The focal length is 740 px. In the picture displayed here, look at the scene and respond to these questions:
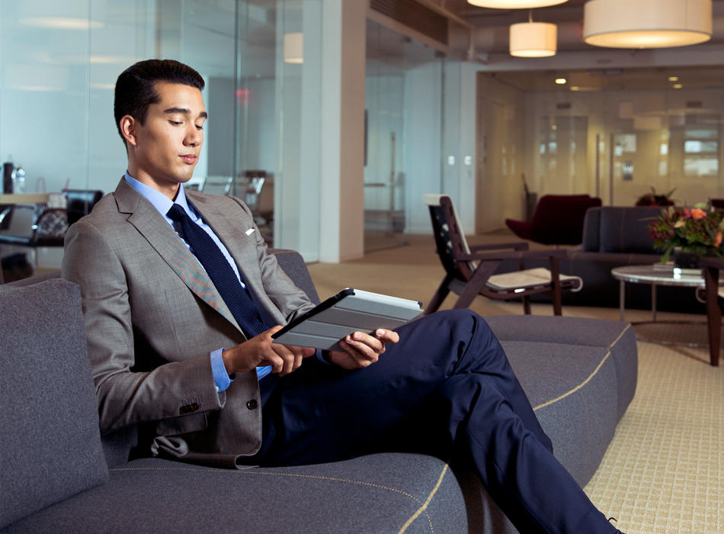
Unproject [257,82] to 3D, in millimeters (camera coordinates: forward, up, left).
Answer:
(7492, 1853, 1048)

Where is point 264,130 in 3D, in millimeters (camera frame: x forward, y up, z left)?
(7695, 1407, 1013)

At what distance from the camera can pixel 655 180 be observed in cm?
1357

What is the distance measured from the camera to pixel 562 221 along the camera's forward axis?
9180 mm

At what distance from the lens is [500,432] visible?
1.47 metres

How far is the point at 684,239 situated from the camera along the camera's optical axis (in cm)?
472

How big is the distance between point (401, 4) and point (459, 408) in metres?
9.53

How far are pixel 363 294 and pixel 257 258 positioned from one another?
64 cm

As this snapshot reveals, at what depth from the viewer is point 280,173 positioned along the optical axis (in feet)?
26.5

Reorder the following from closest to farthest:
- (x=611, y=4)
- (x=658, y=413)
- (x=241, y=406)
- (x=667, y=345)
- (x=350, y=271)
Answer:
(x=241, y=406)
(x=658, y=413)
(x=667, y=345)
(x=611, y=4)
(x=350, y=271)

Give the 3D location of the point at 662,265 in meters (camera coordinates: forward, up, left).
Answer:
(4.96, 0.01, -2.00)

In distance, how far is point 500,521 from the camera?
162 centimetres

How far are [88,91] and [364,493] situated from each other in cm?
479

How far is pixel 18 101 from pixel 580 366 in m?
4.17

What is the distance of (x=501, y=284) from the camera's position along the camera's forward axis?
4.65 m

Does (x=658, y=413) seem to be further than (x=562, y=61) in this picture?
No

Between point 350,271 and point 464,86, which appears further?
point 464,86

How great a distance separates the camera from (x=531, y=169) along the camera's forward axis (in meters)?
14.5

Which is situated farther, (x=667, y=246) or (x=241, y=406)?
(x=667, y=246)

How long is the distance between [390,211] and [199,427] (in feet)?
31.2

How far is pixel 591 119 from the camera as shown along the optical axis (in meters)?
14.0

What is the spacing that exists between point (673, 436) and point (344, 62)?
265 inches

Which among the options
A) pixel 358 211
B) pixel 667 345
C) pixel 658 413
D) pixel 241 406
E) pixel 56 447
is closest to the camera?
pixel 56 447
